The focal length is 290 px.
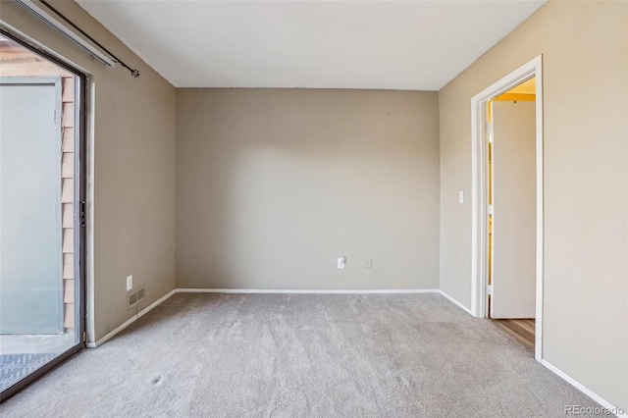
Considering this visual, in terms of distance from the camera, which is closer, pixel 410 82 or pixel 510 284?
pixel 510 284

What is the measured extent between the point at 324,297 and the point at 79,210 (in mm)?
2441

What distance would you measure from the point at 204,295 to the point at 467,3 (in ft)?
11.9

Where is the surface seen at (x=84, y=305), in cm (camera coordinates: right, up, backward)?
(-171, -72, -216)

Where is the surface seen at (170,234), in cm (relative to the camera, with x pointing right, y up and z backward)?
(-169, -29, -339)

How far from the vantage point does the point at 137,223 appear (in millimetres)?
2738

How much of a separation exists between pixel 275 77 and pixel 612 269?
3.14m

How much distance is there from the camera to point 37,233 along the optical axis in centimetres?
223

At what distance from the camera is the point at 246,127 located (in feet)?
11.5

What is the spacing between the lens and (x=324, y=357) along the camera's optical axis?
2047mm

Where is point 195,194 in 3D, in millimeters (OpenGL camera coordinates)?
(-1442, 173, -3516)

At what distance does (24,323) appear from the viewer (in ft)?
7.33

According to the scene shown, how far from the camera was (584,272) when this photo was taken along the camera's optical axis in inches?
65.8

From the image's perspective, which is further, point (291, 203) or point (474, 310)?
point (291, 203)

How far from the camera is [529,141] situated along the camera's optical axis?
2.74 metres

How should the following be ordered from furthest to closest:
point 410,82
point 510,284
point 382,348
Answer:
point 410,82, point 510,284, point 382,348

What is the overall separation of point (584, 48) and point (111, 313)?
3.75m

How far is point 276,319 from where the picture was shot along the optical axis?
2727mm

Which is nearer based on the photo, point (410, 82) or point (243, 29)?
point (243, 29)

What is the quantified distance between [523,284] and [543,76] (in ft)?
6.15

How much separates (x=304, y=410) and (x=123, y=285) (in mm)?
1941

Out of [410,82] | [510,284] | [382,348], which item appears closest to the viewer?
[382,348]

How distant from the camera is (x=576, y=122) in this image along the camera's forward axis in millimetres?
1716
